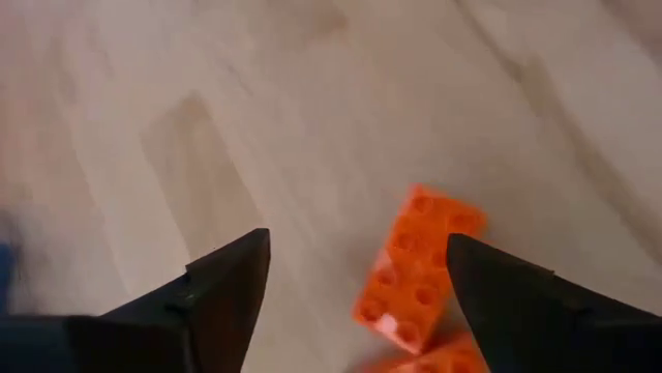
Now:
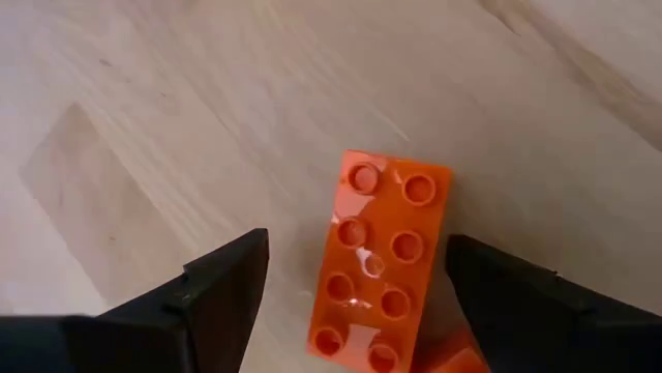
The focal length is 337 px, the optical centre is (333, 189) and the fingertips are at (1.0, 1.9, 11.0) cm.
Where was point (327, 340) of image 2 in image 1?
[370, 312]
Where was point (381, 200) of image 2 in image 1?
[431, 222]
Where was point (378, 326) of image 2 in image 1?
[409, 309]
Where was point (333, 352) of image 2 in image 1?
[374, 321]
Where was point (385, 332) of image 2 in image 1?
[413, 313]
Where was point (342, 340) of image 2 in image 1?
[382, 314]
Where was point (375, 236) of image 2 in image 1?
[420, 247]
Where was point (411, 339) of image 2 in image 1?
[430, 321]
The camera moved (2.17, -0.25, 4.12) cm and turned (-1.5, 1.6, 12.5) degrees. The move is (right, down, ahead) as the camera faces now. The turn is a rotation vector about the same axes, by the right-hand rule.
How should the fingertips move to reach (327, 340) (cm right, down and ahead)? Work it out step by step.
In image 1: (370, 312)
Lens distortion: small
Without the rotation = (370, 312) rotated by (1.5, -1.6, -12.5) degrees = (385, 292)
Shift in x = 385 - 327 = 58 px
Pixels from centre = 385 - 333 = 52 px
Depth = (focal length × move right - pixels from centre × move ahead) / shift = (337 × 2.17 - 52 × 4.12) / 58 = (731.29 - 214.24) / 58 = 517.05 / 58 = 8.9 cm
Right of the camera = (x - centre x) × depth / focal length = (327 - 333) × 8.9 / 337 = -0.2 cm
Down from the camera = (y - centre y) × depth / focal length = (340 - 189) × 8.9 / 337 = 4.0 cm
Offset = (right, down, depth) - fingertips = (-0.2, 4.0, 8.9) - (1.0, 1.9, 11.0) = (-1.2, 2.1, -2.1) cm
Between the fingers? maybe
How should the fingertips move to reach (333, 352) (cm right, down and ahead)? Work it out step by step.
In image 1: (374, 321)
Lens distortion: small
Without the rotation = (374, 321) rotated by (1.5, -1.6, -12.5) degrees = (390, 300)
Shift in x = 390 - 333 = 57 px
Pixels from centre = 390 - 333 = 57 px
Depth = (focal length × move right - pixels from centre × move ahead) / shift = (337 × 2.17 - 57 × 4.12) / 57 = (731.29 - 234.84) / 57 = 496.45 / 57 = 8.7 cm
Right of the camera = (x - centre x) × depth / focal length = (333 - 333) × 8.7 / 337 = 0.0 cm
Down from the camera = (y - centre y) × depth / focal length = (352 - 189) × 8.7 / 337 = 4.2 cm
Offset = (right, down, depth) - fingertips = (0.0, 4.2, 8.7) - (1.0, 1.9, 11.0) = (-1.0, 2.3, -2.3) cm
Between the fingers? maybe
